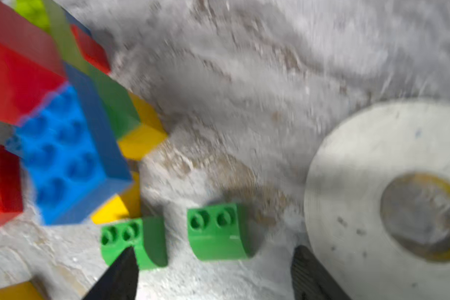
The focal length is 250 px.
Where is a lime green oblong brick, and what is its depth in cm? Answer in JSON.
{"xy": [218, 233], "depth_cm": 14.1}
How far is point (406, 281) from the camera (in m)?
0.125
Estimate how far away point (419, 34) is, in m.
0.166
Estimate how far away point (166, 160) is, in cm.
19.7
